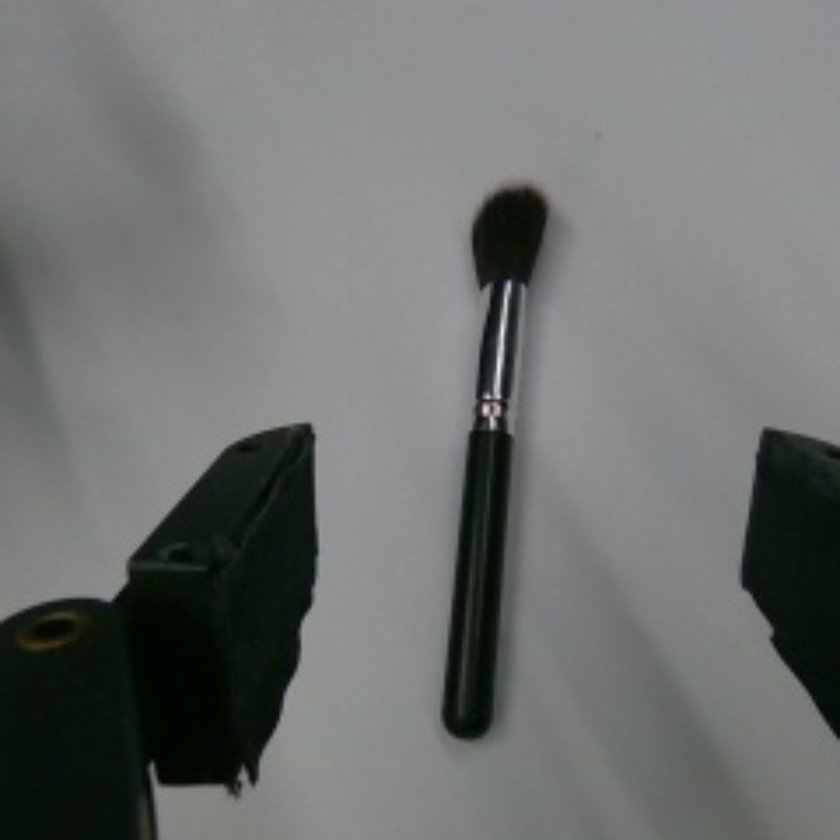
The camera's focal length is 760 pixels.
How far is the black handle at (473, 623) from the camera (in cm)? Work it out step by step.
Actual size ≈ 7.4 cm
Edges: (465, 737), (488, 433)
Size in the image = √((488 - 465)² + (737 - 433)²) = 305 px
Depth = focal length · actual size / size in the image = 760 · 7.4 / 305 = 18.4 cm
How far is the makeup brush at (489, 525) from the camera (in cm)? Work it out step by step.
Actual size ≈ 15.1 cm
Edges: (476, 738), (511, 186)
Size in the image = √((511 - 476)² + (738 - 186)²) = 553 px
Depth = focal length · actual size / size in the image = 760 · 15.1 / 553 = 20.8 cm
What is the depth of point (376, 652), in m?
0.190
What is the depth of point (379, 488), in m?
0.208
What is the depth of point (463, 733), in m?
0.174
